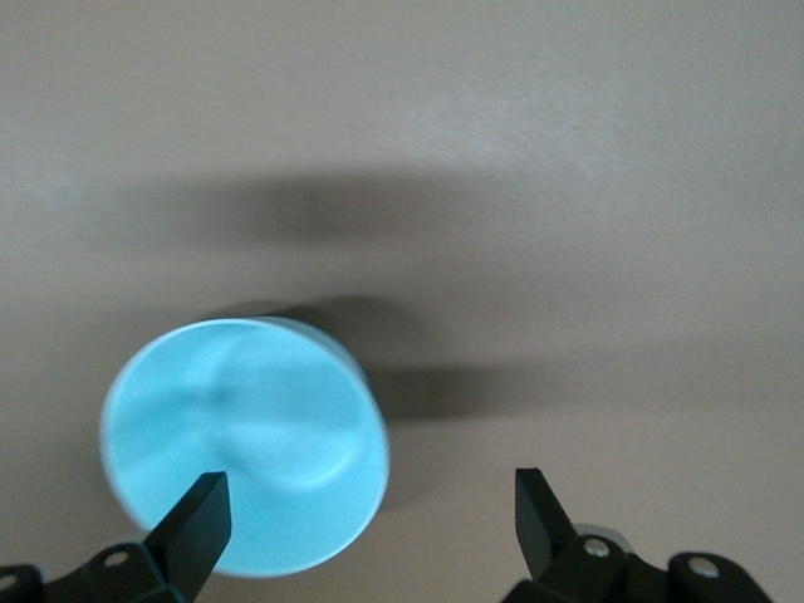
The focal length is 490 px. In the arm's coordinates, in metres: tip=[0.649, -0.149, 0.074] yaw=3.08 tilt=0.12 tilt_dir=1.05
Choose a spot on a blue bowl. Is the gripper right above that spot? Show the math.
Blue bowl: pixel (260, 401)
Spot straight below the gripper: (391, 383)
Error right in the picture ≈ -0.068 m
Error up in the picture ≈ -0.009 m
Picture right, in the arm's axes = (cos(yaw), sin(yaw)) = (cos(3.08), sin(3.08)) = (-0.998, 0.062)
Picture up, in the arm's axes = (-sin(yaw), cos(yaw)) = (-0.062, -0.998)
Move = error right · picture right + error up · picture up = -0.068 · (-0.998, 0.062) + (-0.009) · (-0.062, -0.998) = (0.068, 0.005) m
Goal = tip + move = (0.649, -0.149) + (0.068, 0.005) = (0.717, -0.144) m
Distance to move = √(0.068² + 0.005²) = 0.068 m
Lined up (within 0.02 m)? 0.068 ≥ 0.02, so no
